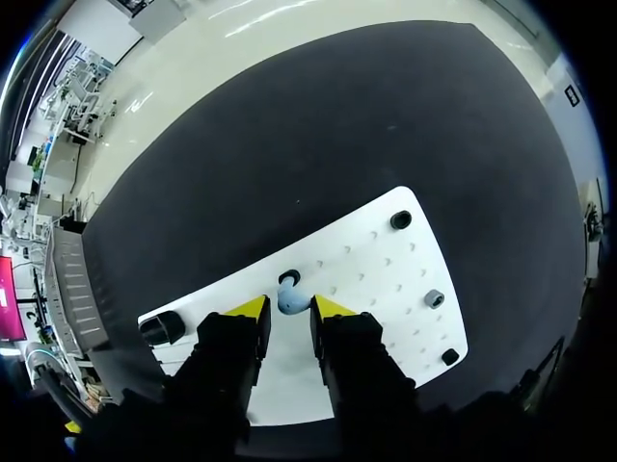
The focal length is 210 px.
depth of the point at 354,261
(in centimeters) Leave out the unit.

12.7

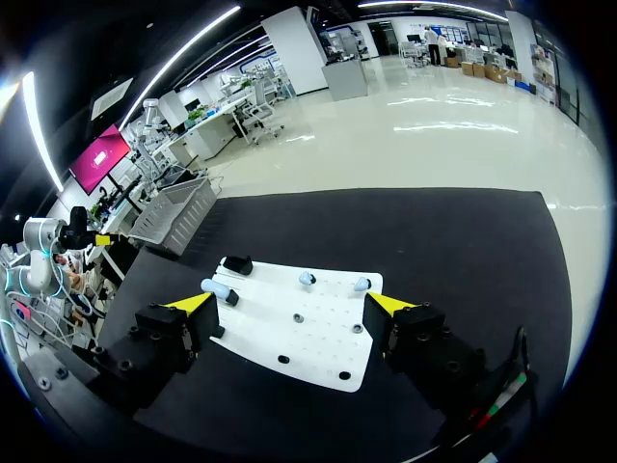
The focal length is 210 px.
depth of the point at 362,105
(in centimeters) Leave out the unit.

277.2

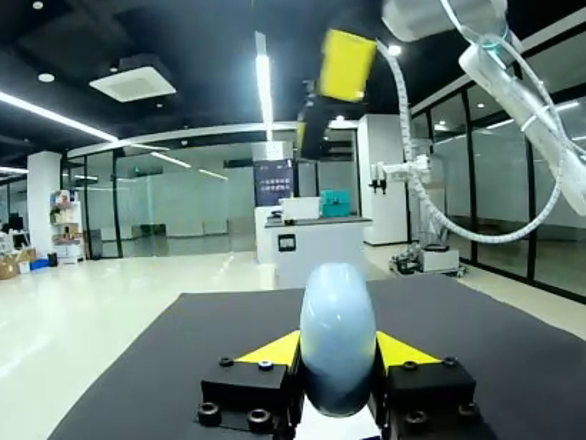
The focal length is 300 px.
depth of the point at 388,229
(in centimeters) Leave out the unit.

471.3

